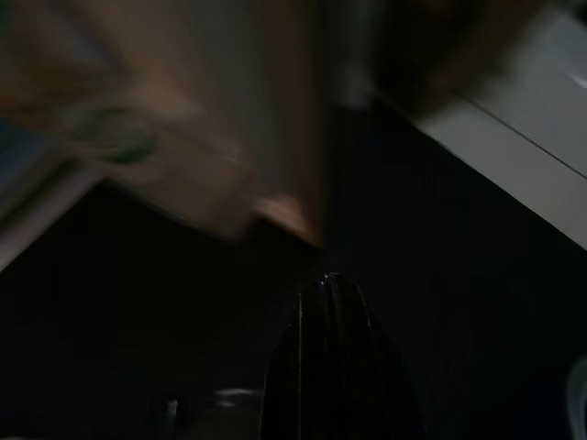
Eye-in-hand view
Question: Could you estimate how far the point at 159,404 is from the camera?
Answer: around 59.6 centimetres

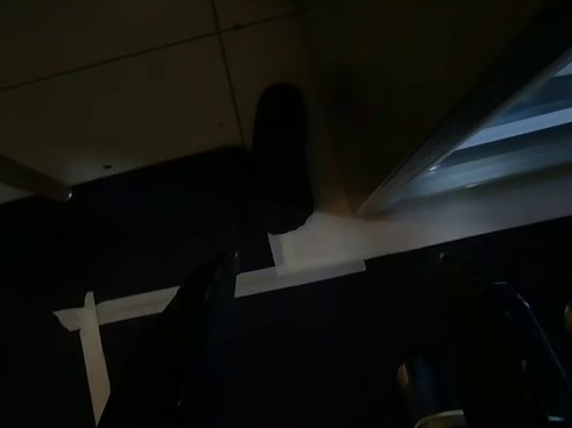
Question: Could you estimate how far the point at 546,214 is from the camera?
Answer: around 61.0 centimetres

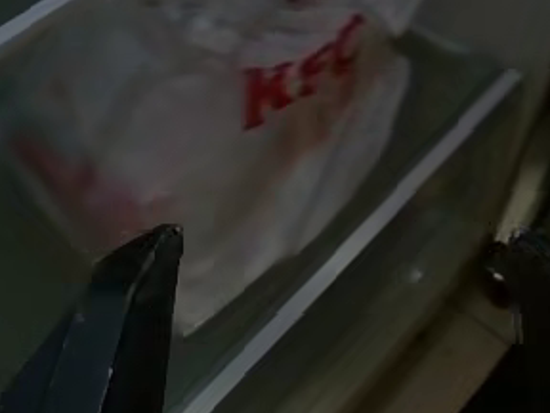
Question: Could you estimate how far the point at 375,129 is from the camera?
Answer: around 49.7 centimetres

